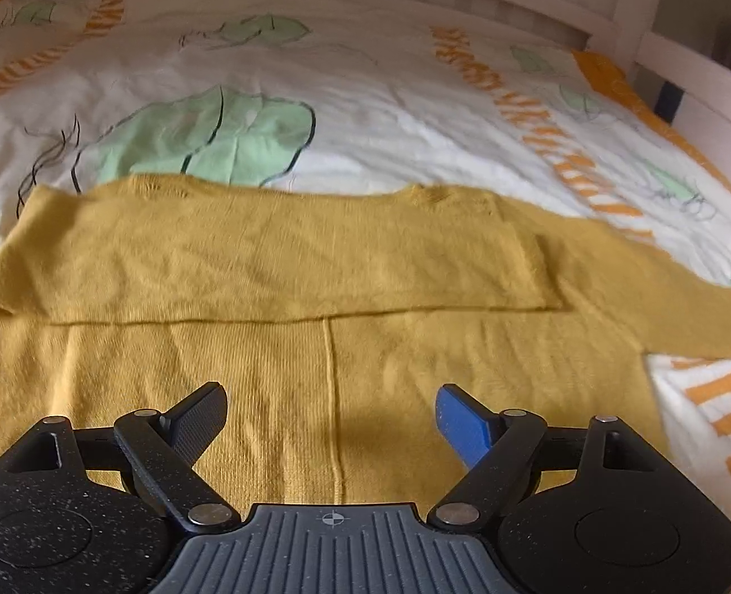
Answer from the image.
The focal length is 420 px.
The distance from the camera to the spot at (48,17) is 628 mm.
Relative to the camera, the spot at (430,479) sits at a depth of 163 mm.
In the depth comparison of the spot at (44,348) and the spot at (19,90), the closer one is the spot at (44,348).
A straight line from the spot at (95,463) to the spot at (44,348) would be 141 mm long.
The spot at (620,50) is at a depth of 919 mm.
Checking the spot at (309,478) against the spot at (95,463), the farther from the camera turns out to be the spot at (309,478).
